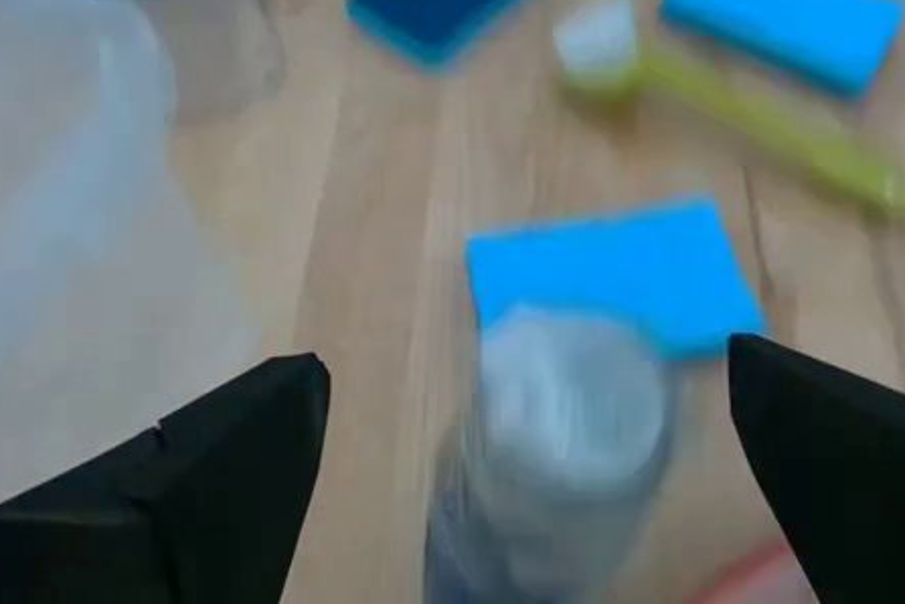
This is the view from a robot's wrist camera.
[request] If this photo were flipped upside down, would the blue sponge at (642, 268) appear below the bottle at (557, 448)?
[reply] yes
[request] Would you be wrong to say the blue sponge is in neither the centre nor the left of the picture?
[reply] no
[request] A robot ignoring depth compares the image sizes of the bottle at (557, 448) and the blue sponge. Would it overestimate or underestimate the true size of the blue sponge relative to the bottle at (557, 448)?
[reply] underestimate
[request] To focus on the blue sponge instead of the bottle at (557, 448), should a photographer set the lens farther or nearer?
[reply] farther
